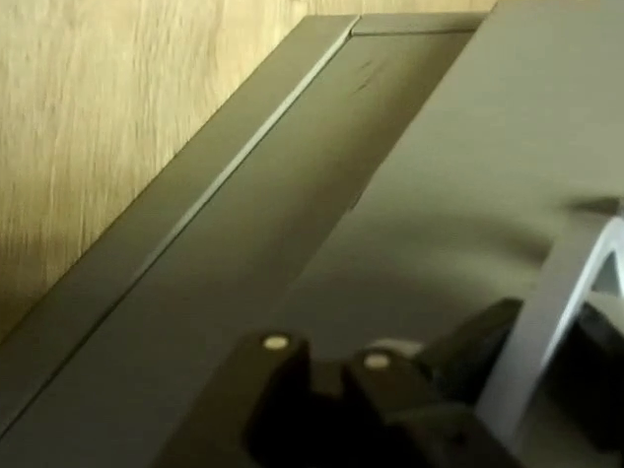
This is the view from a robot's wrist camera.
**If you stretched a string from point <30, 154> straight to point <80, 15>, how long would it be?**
approx. 2.4 in

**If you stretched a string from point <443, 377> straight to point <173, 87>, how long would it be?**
approx. 10.1 in

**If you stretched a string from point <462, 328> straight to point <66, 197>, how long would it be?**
approx. 8.7 in

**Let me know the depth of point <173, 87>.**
approx. 13.7 in

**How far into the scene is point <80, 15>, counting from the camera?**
approx. 12.1 in

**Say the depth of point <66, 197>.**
approx. 12.4 in

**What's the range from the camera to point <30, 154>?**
approx. 11.8 in

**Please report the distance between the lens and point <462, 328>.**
approx. 5.5 in

